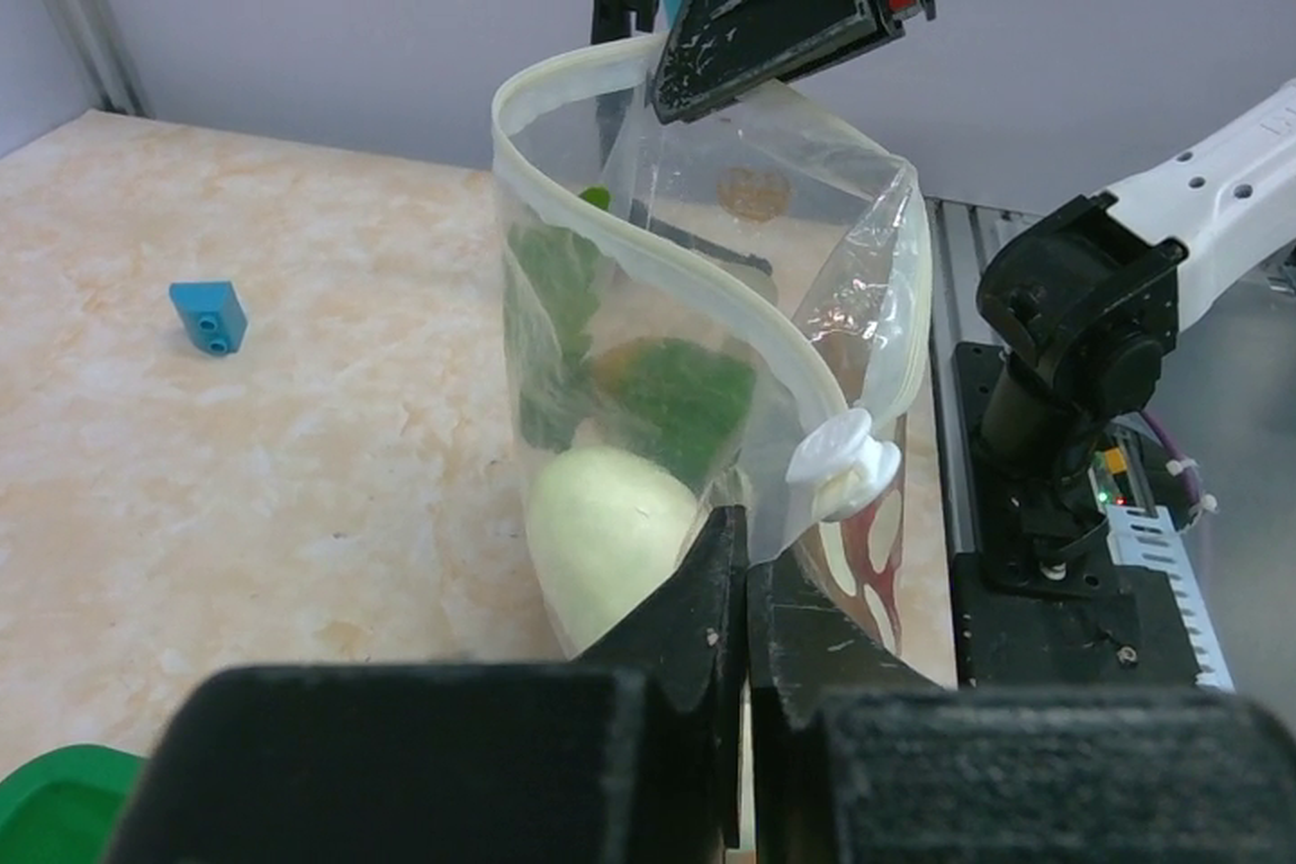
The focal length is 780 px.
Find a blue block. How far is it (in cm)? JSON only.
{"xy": [213, 319], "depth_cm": 44.0}
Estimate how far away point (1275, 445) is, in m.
0.500
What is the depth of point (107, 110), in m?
0.691
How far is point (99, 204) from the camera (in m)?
0.554
